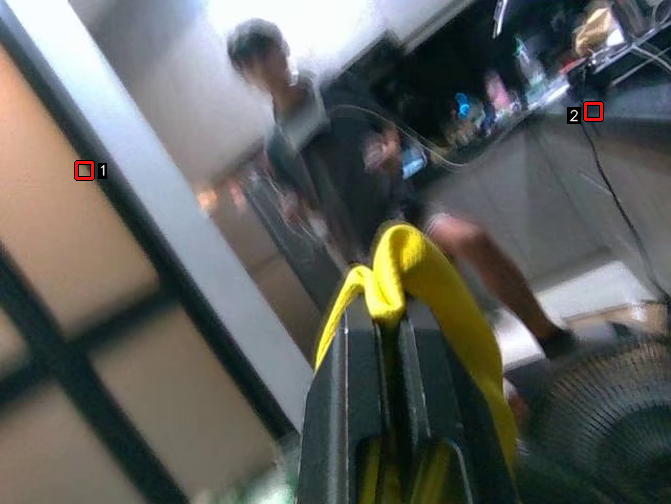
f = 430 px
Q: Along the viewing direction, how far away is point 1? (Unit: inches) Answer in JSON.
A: {"value_in": 40.5}
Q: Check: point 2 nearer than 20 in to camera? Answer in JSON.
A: {"value": false}
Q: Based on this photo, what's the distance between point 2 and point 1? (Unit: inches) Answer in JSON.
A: {"value_in": 43.1}
